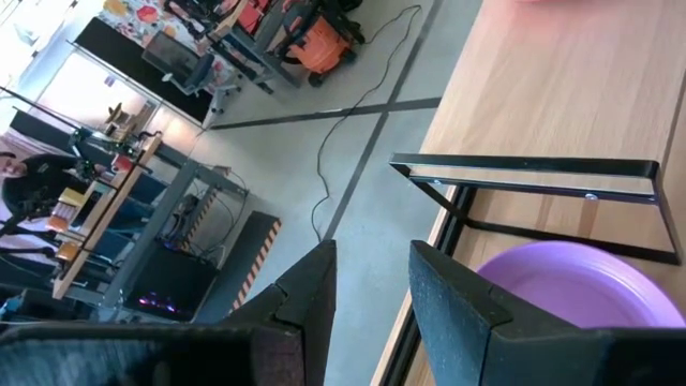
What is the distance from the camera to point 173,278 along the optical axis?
2.563 meters

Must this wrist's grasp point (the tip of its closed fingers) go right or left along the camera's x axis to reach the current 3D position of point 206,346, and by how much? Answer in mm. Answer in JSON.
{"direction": "left", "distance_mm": 24}

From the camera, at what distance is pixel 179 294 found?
260.1 centimetres

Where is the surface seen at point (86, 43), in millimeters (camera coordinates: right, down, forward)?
(-3186, -1874, 4220)

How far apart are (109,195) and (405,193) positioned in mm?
2059

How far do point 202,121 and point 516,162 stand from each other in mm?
5390

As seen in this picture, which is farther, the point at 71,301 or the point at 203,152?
the point at 203,152

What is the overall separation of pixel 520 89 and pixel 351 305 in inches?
59.56

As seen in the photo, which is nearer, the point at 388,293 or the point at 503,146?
the point at 503,146

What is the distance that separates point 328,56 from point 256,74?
117.7 cm

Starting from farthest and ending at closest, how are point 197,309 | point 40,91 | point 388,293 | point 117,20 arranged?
1. point 117,20
2. point 40,91
3. point 197,309
4. point 388,293

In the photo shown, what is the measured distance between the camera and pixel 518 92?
0.317m

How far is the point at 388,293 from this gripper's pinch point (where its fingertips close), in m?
1.530

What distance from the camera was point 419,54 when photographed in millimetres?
2347

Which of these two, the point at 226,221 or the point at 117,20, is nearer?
the point at 226,221

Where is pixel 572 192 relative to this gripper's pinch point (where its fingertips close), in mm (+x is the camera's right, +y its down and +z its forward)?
(155, -22, 140)

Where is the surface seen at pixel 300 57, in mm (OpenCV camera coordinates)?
(-396, -1228, 3071)

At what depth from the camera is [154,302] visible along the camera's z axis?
250.5 cm

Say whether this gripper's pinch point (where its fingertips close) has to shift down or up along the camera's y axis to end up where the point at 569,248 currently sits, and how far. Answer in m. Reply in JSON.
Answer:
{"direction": "down", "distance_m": 0.033}

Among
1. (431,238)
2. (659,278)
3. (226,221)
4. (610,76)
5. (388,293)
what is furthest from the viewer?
(226,221)

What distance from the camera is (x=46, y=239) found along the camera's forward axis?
8.324 ft

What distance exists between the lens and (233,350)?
3.5 centimetres

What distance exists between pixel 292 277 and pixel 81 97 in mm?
5443

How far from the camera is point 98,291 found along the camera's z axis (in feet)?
8.276

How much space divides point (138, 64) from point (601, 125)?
5.459 metres

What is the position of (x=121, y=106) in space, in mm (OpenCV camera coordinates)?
(-2933, -1169, 4510)

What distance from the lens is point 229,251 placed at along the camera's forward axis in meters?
2.777
